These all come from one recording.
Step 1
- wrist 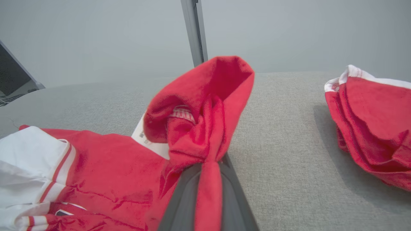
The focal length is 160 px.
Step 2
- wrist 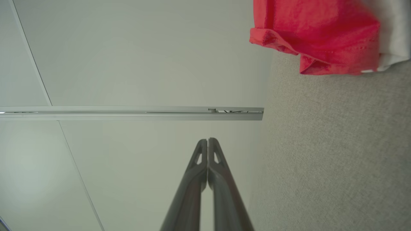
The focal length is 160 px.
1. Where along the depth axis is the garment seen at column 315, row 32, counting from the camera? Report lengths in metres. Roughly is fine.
0.13m.
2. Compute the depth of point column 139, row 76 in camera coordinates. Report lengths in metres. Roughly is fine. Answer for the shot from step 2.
0.70m.
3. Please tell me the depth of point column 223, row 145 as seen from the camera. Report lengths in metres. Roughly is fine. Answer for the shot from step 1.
0.09m.
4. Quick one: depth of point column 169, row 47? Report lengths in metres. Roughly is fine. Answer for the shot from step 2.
0.65m.
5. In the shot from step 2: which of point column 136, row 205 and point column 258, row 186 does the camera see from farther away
Point column 136, row 205.
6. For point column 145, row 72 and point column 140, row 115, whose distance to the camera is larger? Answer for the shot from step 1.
Point column 145, row 72.
